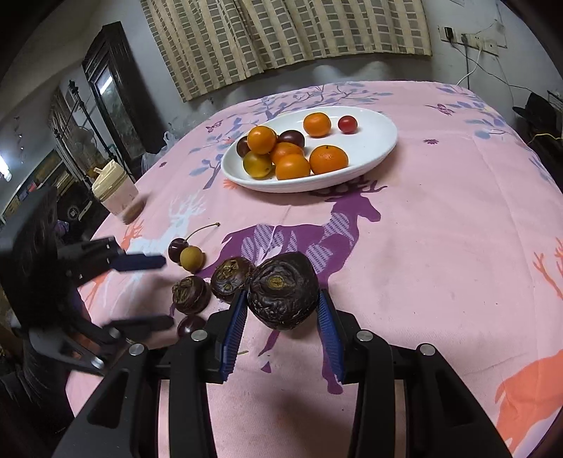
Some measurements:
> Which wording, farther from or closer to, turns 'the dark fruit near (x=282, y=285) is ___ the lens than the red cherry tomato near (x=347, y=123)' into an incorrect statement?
farther from
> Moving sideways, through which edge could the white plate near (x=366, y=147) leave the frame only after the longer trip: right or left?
left
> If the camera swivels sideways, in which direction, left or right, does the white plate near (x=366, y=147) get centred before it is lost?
right
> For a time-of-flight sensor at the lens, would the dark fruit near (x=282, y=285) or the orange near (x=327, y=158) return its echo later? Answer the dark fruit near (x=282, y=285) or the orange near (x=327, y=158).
the orange
